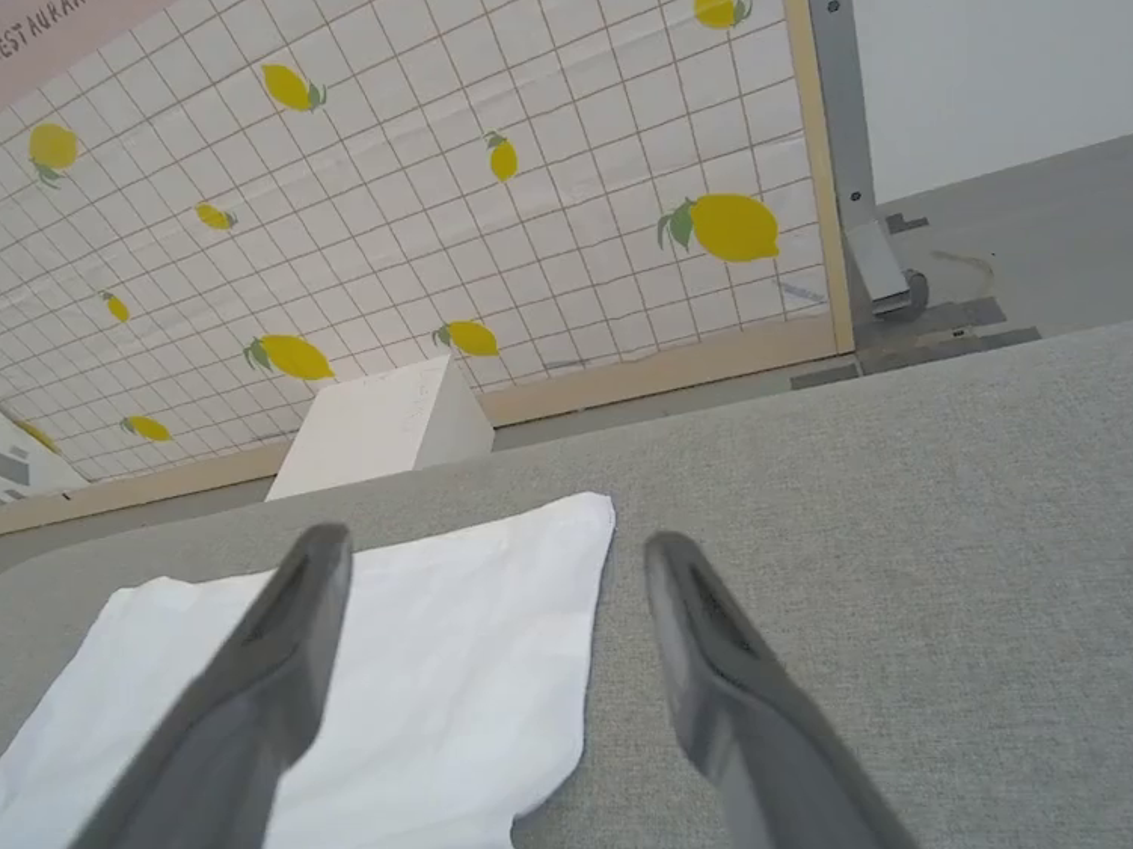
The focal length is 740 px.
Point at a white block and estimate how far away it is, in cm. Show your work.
Pixel: (400, 419)
Opposite edges: (292, 441), (477, 402)
Span in pixels = sqrt((477 - 292)^2 + (441 - 402)^2) = 189 px
Physical span: about 25.7 cm
Depth = focal length * physical span / span in pixels = 740 * 25.7 / 189 = 100.6 cm
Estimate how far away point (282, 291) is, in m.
0.973
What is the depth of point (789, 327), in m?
0.866
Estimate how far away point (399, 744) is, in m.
0.309
